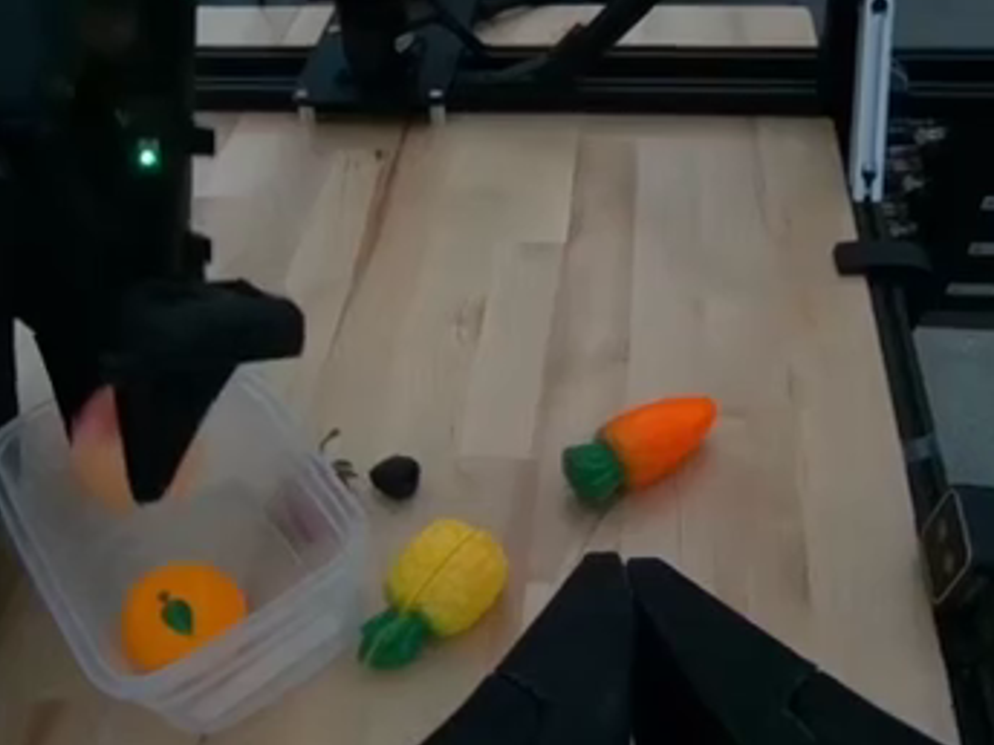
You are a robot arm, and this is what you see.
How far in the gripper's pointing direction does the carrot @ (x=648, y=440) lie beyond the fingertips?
35.8 centimeters
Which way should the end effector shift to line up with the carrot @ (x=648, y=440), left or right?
right
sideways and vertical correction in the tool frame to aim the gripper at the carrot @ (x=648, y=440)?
4.2 centimeters to the right, 10.6 centimeters down
